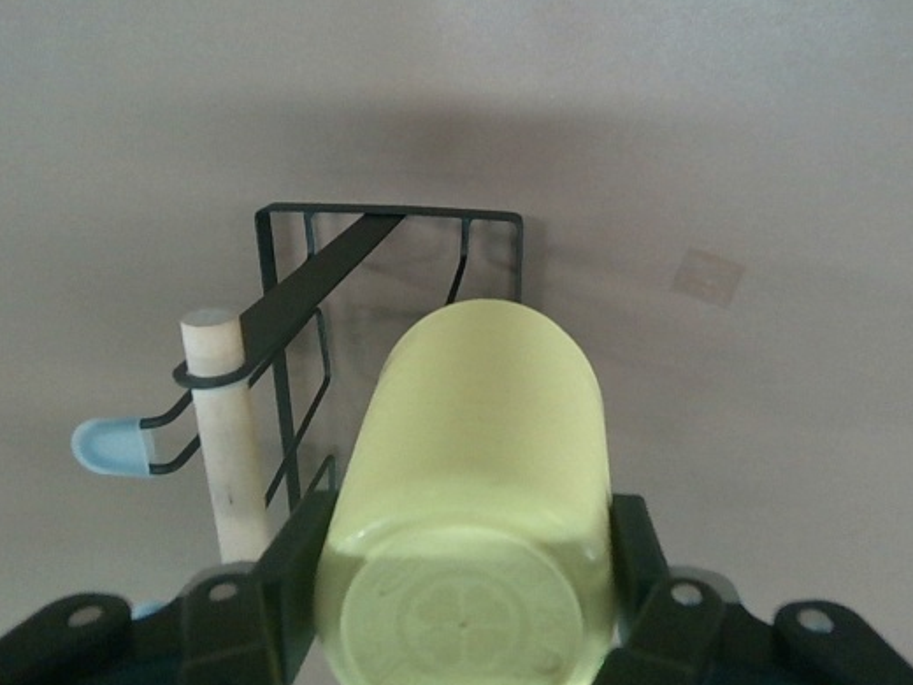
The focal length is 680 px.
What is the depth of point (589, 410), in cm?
17.4
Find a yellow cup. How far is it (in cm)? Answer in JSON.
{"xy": [467, 575], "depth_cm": 12.1}
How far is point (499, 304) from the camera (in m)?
0.206
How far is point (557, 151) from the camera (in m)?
0.320
